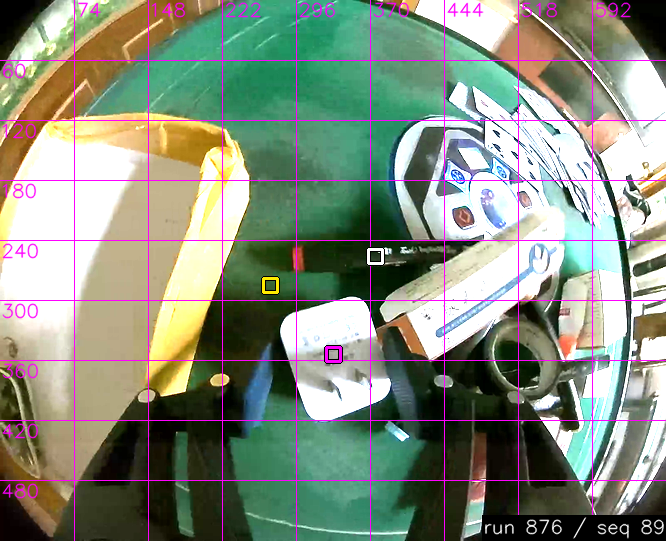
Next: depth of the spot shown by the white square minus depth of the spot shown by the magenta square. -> 3.6 centimetres
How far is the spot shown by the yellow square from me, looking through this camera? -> 13.6 centimetres
